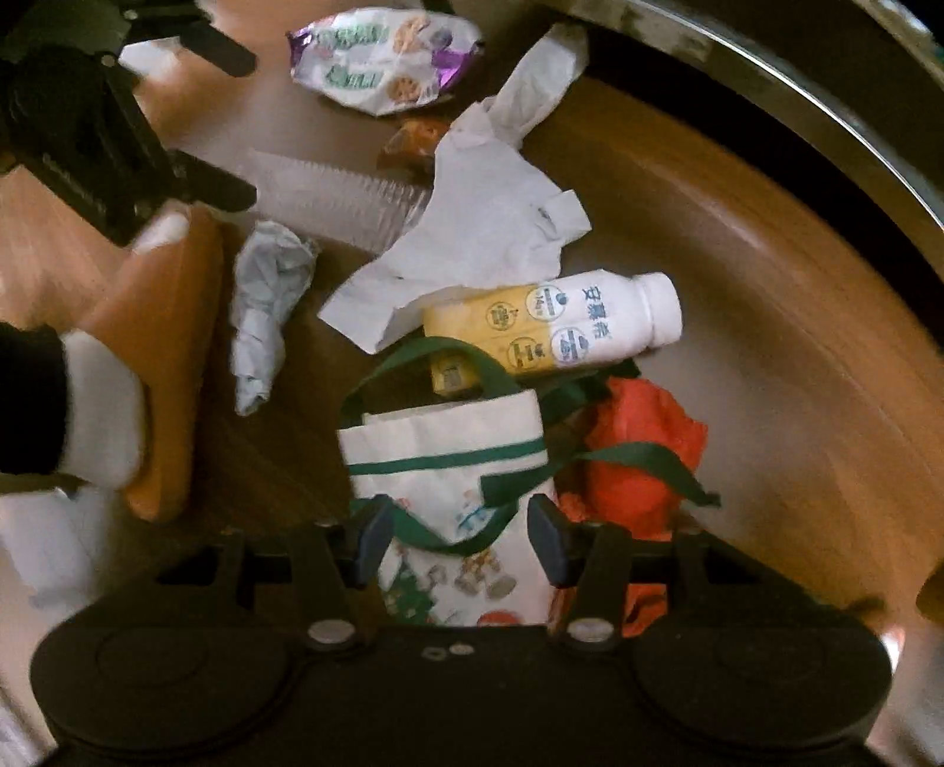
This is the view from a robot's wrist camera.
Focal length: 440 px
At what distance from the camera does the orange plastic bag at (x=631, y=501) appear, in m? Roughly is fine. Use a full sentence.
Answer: The orange plastic bag at (x=631, y=501) lies at roughly 0.19 m from the camera.
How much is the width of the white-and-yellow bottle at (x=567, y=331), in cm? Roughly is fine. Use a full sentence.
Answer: The real width of the white-and-yellow bottle at (x=567, y=331) is roughly 4 cm.
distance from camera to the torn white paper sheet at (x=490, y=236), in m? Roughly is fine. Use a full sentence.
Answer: The depth of the torn white paper sheet at (x=490, y=236) is 0.26 m.
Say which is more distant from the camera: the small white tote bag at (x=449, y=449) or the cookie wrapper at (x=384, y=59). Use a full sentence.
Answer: Ranking the small white tote bag at (x=449, y=449) and the cookie wrapper at (x=384, y=59) by depth, the farther comes out as the cookie wrapper.
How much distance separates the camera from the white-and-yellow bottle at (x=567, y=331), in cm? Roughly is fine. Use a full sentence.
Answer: The camera is separated from the white-and-yellow bottle at (x=567, y=331) by 21 cm.
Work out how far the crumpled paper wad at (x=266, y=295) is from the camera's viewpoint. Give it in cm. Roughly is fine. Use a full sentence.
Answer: Along the camera's viewing axis, the crumpled paper wad at (x=266, y=295) is 28 cm out.
